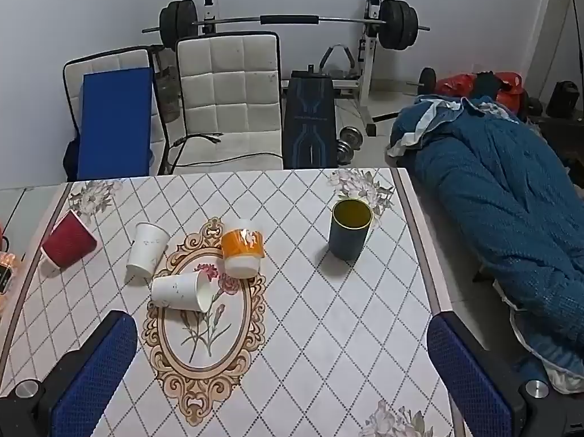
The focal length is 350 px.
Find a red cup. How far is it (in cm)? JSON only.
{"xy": [69, 246], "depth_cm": 62.7}
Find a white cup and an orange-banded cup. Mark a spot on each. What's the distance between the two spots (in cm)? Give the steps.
White cup: pixel (180, 291), depth ≈ 55.5 cm
Orange-banded cup: pixel (243, 251), depth ≈ 60.5 cm
Difference in the image plane ≈ 12.0 cm
Depth difference = 60.5 - 55.5 = 5.0 cm
Distance = √(difference in the image plane² + depth difference²) = √(12.0² + 5.0²) = 13.0 cm
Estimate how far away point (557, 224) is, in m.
1.119
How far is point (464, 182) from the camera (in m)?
1.382
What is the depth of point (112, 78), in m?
1.180
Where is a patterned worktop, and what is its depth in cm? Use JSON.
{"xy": [330, 367], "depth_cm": 52.9}
